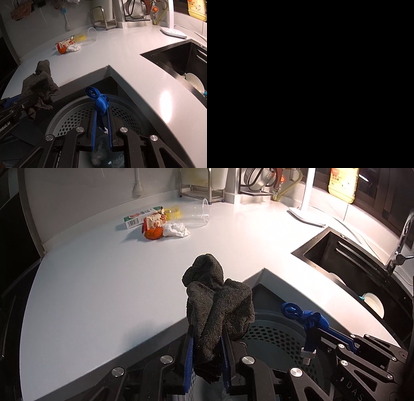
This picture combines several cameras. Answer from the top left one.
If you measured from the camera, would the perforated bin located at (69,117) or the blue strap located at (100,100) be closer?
the blue strap
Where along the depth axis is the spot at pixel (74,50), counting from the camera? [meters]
0.369 m
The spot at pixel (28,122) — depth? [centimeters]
23.4 cm
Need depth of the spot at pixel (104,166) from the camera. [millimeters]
286 mm
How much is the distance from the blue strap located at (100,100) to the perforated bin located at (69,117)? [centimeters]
20.2 cm
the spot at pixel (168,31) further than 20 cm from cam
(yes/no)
yes
